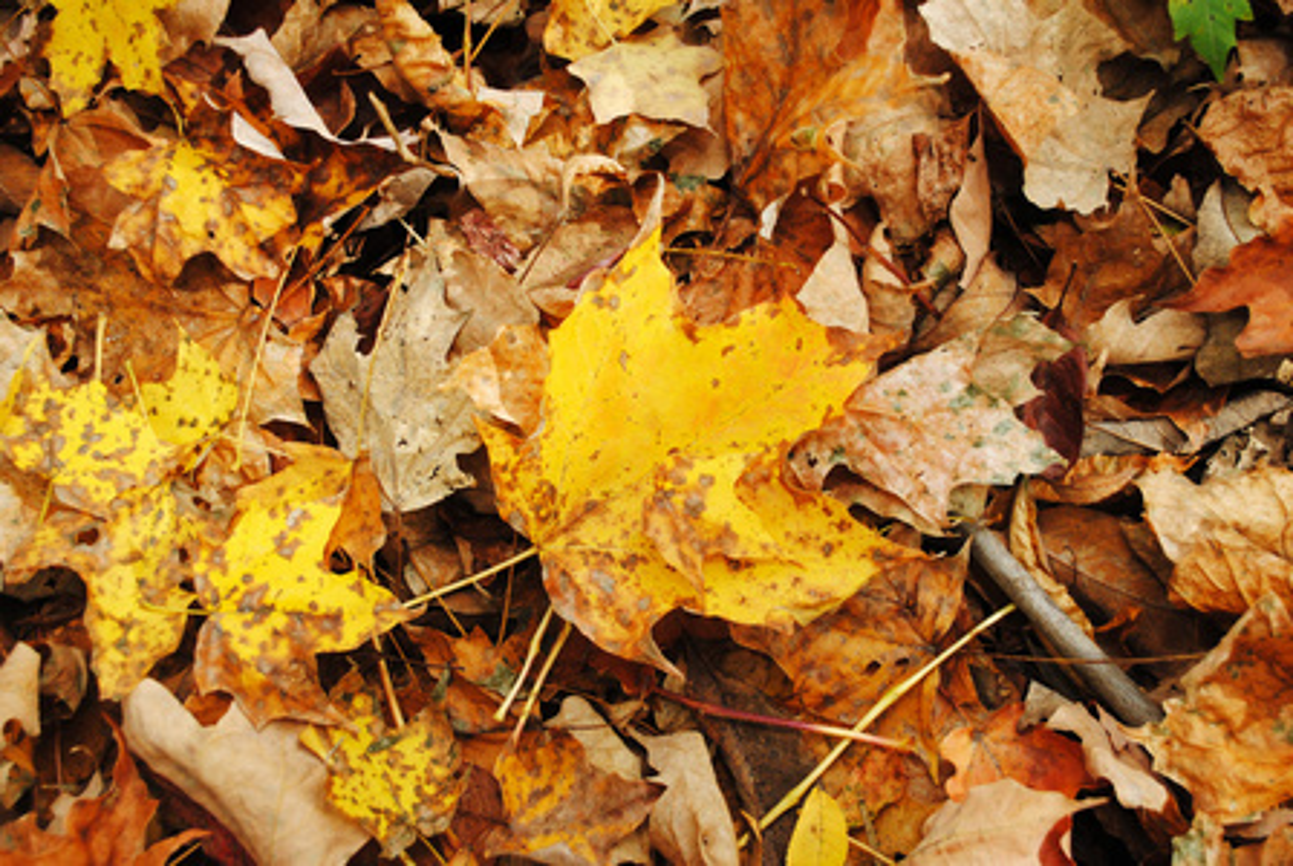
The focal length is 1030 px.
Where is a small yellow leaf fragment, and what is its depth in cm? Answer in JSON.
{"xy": [284, 593], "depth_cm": 31.1}
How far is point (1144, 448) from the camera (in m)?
0.362
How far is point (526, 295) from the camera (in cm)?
36.0
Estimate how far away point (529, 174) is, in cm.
37.9
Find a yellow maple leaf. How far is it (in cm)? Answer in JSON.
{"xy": [679, 463], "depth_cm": 30.9}
